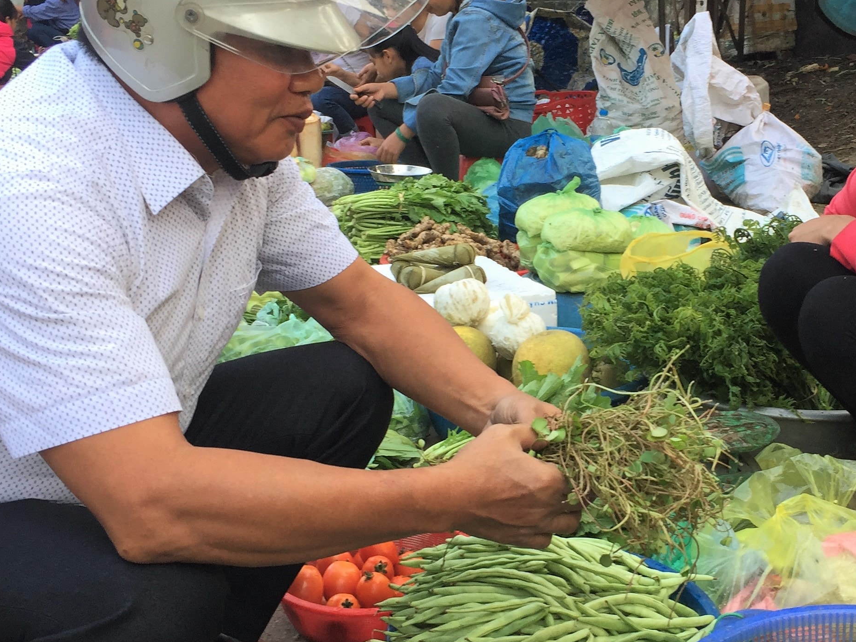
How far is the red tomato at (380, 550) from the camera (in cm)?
276.4
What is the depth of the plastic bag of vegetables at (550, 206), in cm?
460.5
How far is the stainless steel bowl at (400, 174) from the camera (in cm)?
602.3
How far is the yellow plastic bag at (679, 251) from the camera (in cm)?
404.7
